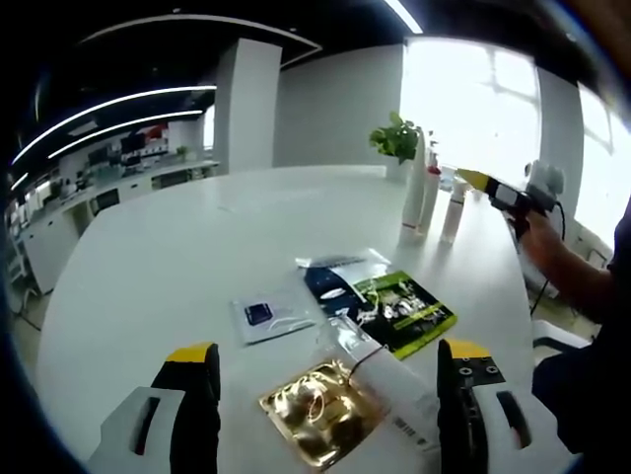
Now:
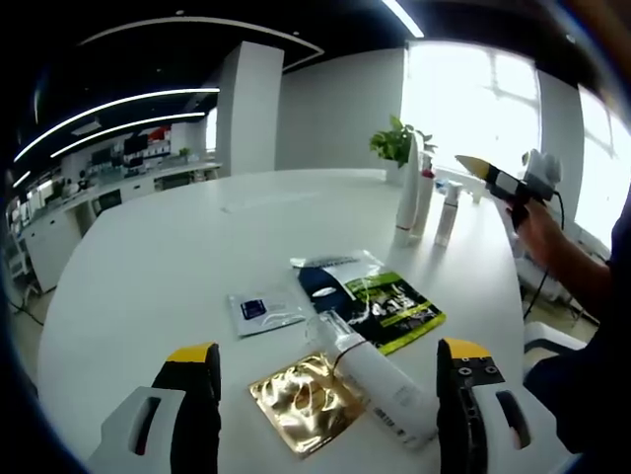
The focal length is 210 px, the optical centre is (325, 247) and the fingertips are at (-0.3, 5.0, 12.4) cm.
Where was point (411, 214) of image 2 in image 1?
[417, 212]
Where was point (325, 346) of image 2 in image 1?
[339, 353]
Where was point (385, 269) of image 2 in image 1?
[392, 268]
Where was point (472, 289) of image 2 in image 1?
[479, 288]
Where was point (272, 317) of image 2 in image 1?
[279, 322]
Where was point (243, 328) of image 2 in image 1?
[248, 334]
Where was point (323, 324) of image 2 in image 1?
[335, 329]
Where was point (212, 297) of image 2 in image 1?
[214, 301]
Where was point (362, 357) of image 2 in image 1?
[379, 364]
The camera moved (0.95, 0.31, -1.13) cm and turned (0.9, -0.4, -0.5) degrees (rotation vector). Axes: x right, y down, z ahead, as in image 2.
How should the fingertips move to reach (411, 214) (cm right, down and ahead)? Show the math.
Match in image 1: (417, 212)
Lens distortion: small
Without the rotation = (417, 212) rotated by (-0.9, 0.4, 0.5) degrees = (419, 216)
Disparity in x = 419 - 411 = 8 px, too small to triangulate
Estimated depth ≈ 31.0 cm
Right of the camera ≈ 13.7 cm
Down from the camera ≈ -5.2 cm
Offset = (right, down, depth) - fingertips = (13.7, -5.2, 31.0) - (-0.3, 5.0, 12.4) = (14.0, -10.2, 18.6) cm
Would closing now pinch that exact spot? no
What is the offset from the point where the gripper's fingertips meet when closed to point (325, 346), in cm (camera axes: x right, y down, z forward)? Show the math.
Match in image 1: (339, 353)
Lens distortion: small
Without the rotation = (339, 353) rotated by (-0.9, 0.4, 0.5) degrees = (340, 357)
Disparity in x = 340 - 325 = 15 px
Pixels from centre = 340 - 325 = 15 px
Depth = (focal length × move right - pixels from centre × move ahead) / disparity = (210 × 0.95 - 15 × (-1.13)) / 15 = (199.5 - (-16.95)) / 15 = 216.45 / 15 = 14.4 cm
Right of the camera ≈ 0.1 cm
Down from the camera ≈ 7.3 cm
Offset = (right, down, depth) - fingertips = (0.1, 7.3, 14.4) - (-0.3, 5.0, 12.4) = (0.4, 2.3, 2.0) cm
Would closing now pinch that exact spot? no
